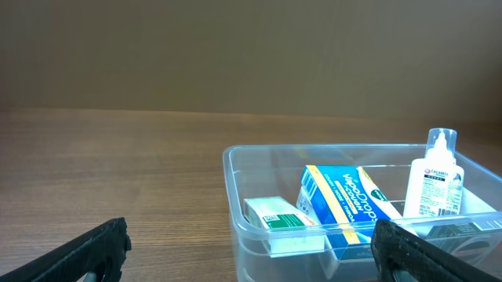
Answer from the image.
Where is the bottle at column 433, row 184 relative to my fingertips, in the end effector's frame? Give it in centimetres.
22 to the right, then 11 down, then 18 forward
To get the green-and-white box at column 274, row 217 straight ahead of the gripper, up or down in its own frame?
down
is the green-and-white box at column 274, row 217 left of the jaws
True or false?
False.
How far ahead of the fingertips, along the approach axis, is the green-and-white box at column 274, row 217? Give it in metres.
0.12
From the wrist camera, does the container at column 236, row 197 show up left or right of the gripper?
left
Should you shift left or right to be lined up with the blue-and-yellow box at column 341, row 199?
right
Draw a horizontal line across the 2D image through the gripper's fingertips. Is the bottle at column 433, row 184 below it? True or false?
False.
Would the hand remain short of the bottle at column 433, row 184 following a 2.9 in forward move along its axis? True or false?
True.
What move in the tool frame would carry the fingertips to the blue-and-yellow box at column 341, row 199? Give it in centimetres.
9 to the right, then 10 down, then 14 forward
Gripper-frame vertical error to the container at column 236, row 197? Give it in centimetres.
7 down
